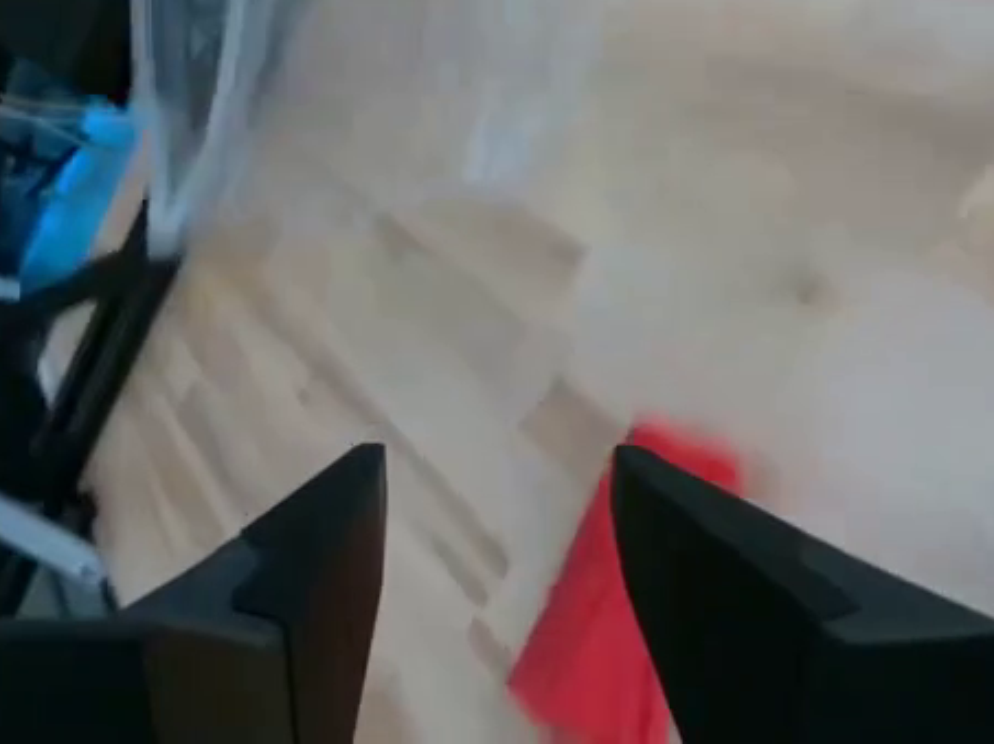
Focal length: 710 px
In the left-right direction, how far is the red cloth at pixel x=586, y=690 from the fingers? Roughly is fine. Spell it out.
two inches to the right
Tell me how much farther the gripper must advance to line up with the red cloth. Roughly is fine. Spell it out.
four inches
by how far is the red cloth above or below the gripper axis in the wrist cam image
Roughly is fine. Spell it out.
six inches down
